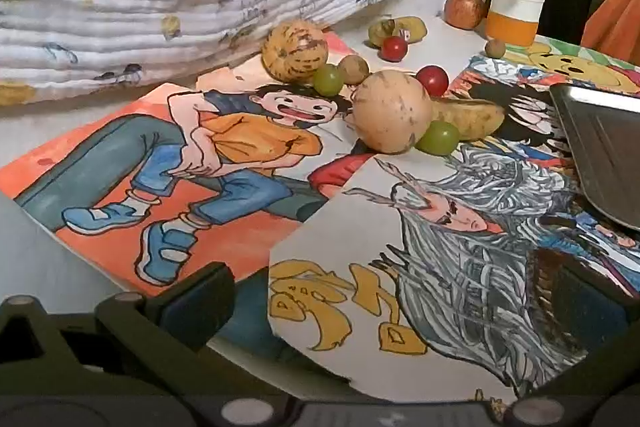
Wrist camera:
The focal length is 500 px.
The striped melon at 295,49 width? Tell me briefly.
Maybe 5.8 cm.
Give me the depth of the green grape. Tell me briefly.
Close to 33.0 cm.
Estimate the distance that separates the yellow banana at 471,118 and the round tan melon at 391,118. Tell me briefly.
I'd say 7.7 cm.
